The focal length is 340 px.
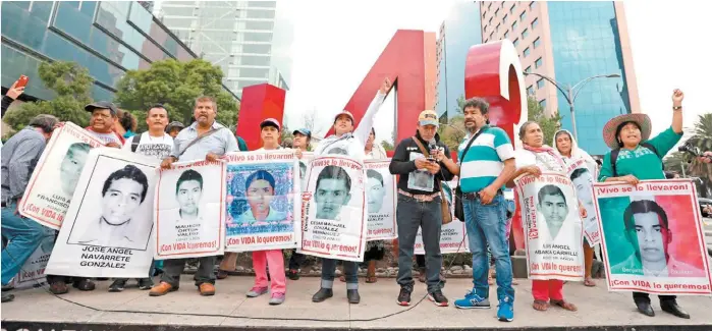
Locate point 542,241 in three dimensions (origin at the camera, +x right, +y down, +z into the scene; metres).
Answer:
(1.90, 0.78, 3.47)

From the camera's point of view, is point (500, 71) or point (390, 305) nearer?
point (390, 305)

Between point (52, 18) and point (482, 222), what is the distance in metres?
39.9

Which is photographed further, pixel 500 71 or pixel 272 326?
pixel 500 71

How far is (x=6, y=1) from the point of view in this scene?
2675 cm

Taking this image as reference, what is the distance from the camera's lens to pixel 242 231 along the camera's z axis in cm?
367

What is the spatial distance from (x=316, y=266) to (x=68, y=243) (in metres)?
2.97

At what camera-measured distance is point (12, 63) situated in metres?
25.7

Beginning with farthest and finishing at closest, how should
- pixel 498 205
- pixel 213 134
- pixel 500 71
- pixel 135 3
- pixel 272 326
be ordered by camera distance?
pixel 135 3
pixel 500 71
pixel 213 134
pixel 498 205
pixel 272 326

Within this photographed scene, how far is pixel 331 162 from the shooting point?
12.3ft

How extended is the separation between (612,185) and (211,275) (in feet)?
14.4

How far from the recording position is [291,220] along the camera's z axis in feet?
12.1

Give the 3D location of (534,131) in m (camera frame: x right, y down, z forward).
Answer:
(2.05, -0.39, 3.91)

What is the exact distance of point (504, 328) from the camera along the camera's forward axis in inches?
110

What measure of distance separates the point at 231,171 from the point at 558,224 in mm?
3526

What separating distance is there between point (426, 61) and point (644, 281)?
169 inches

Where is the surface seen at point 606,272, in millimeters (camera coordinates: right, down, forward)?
(2555, 1091, 3473)

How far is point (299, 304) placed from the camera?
3412mm

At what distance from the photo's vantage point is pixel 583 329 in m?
2.86

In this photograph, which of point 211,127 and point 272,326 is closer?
point 272,326

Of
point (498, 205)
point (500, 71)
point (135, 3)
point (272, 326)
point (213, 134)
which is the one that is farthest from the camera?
point (135, 3)

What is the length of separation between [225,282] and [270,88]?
3481 mm

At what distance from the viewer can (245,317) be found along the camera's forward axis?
2959 mm
